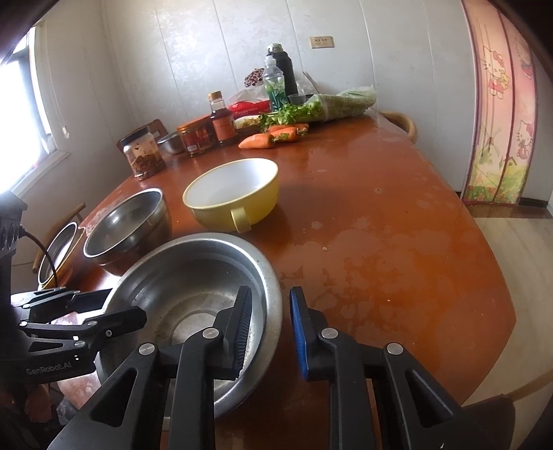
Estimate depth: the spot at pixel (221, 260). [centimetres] 16.2 cm.
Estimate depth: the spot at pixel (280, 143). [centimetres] 43.2 cm.
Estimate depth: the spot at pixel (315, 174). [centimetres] 29.7 cm.
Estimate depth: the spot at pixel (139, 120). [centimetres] 119.7 cm.
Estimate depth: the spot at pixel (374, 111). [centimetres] 58.1 cm.
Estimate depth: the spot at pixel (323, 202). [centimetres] 24.1 cm.
